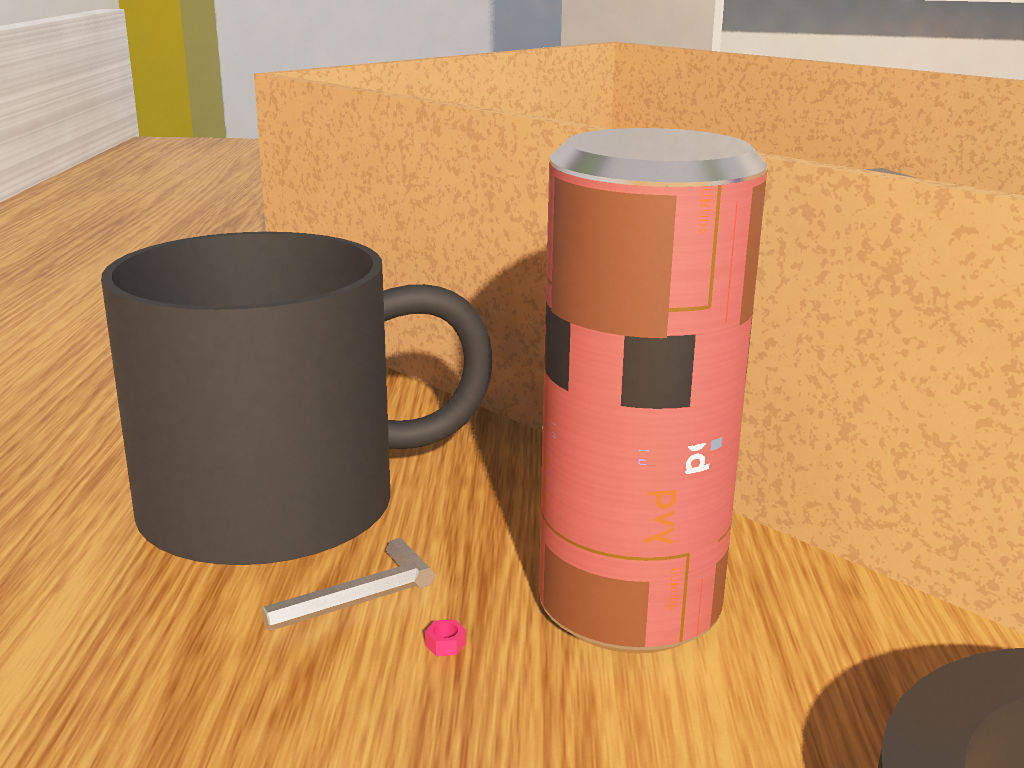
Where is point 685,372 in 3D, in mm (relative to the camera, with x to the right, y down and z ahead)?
(42, -3, 261)

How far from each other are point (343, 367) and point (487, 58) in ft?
1.051

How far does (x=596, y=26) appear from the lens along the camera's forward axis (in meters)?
1.731

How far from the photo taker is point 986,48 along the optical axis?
189.9 centimetres

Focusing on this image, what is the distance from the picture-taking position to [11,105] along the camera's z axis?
2.580 feet

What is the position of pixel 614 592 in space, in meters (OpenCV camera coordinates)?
(0.027, 0.055, 0.285)

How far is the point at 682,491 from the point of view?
273 mm

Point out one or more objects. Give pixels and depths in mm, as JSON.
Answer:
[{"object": "can", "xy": [645, 379], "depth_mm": 261}, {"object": "nut", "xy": [445, 637], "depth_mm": 301}]

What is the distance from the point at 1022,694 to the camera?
24.4 cm

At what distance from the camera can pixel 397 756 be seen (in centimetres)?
25.8

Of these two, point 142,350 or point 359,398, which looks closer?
point 142,350

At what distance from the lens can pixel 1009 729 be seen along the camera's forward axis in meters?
0.245

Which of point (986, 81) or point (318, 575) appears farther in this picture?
point (986, 81)

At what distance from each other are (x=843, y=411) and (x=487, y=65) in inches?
13.51

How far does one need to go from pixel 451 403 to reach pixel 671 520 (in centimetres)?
11.9

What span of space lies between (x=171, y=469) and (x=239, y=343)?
0.049m

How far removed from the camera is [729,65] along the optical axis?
613mm

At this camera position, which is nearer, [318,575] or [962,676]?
[962,676]
